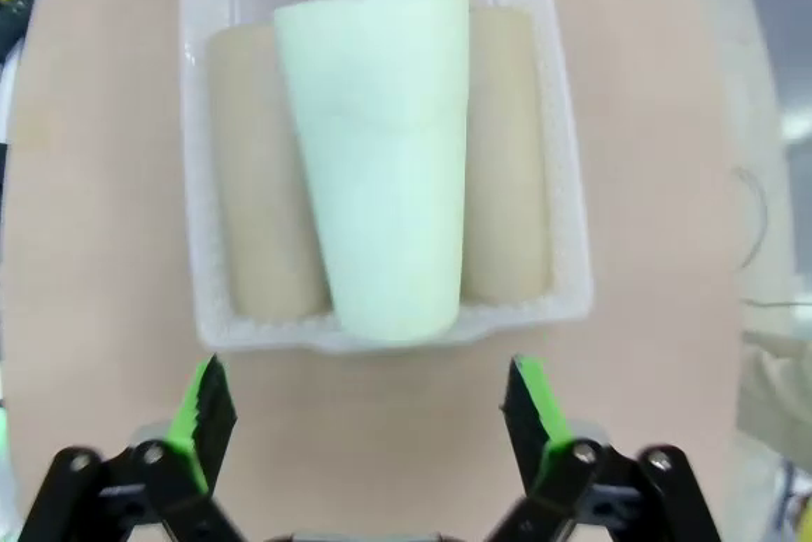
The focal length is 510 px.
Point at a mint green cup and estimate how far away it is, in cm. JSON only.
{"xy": [374, 62], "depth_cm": 18.0}
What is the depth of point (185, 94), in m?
0.259
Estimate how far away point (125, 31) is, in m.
0.346
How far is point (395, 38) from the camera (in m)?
0.176
